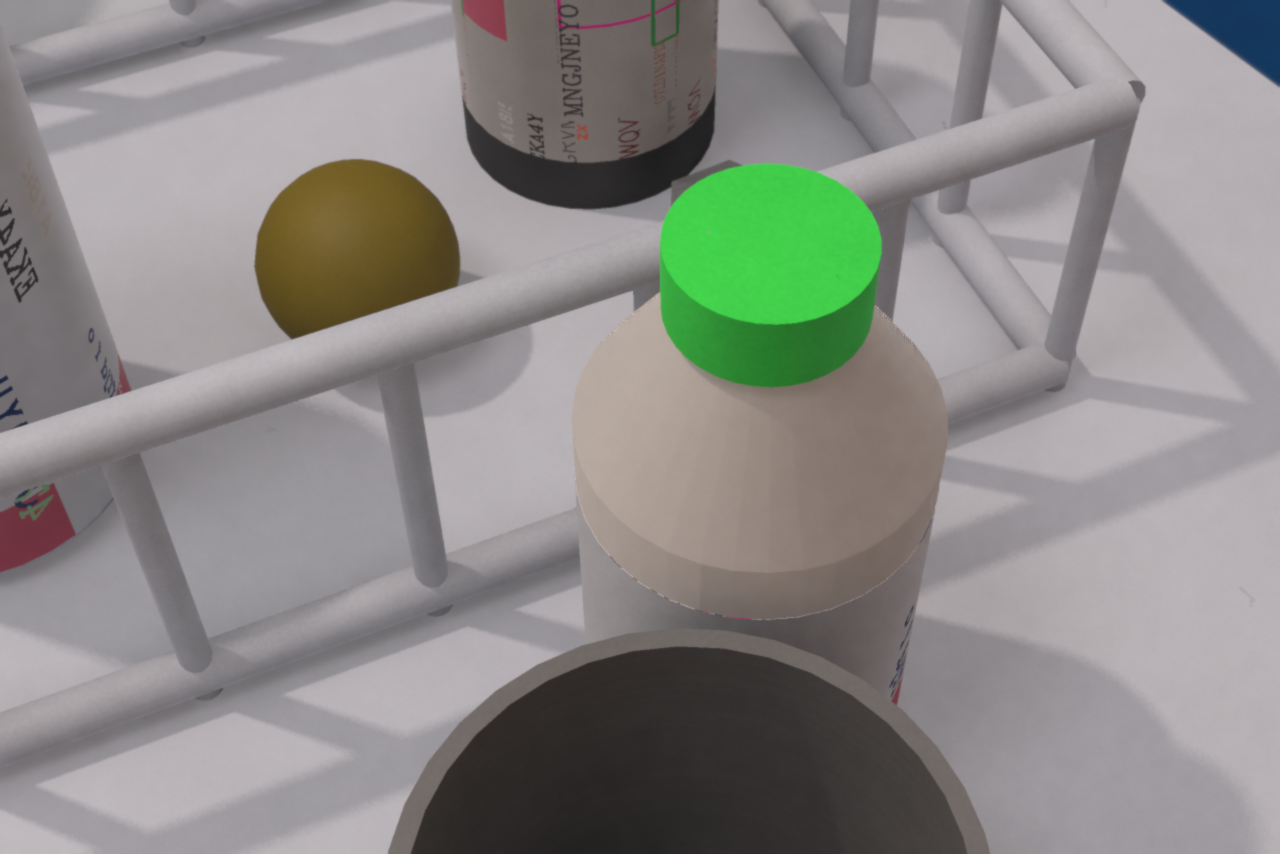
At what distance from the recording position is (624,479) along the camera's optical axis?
0.271 metres

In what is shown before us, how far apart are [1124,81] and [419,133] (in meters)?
0.181

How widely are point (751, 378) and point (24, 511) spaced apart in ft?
0.556

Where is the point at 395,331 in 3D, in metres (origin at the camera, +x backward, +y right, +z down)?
(-0.300, -0.039, -0.015)

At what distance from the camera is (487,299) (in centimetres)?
30.4

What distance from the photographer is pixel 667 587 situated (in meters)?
0.276

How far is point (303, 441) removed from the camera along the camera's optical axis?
39.1 cm

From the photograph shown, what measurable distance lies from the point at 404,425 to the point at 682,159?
0.461 ft

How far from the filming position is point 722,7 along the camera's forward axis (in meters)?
0.476

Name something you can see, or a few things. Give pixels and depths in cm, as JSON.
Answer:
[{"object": "ball", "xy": [352, 246], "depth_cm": 37.2}]

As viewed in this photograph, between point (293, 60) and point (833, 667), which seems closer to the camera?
point (833, 667)

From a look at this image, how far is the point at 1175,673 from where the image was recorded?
355 mm

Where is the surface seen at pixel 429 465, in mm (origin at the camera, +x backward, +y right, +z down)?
(-330, -37, 7)

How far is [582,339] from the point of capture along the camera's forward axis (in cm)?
40.8

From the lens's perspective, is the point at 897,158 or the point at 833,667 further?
the point at 897,158

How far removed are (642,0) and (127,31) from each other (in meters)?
0.144

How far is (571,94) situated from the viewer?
40.5 centimetres

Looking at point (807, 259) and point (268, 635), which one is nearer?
point (807, 259)
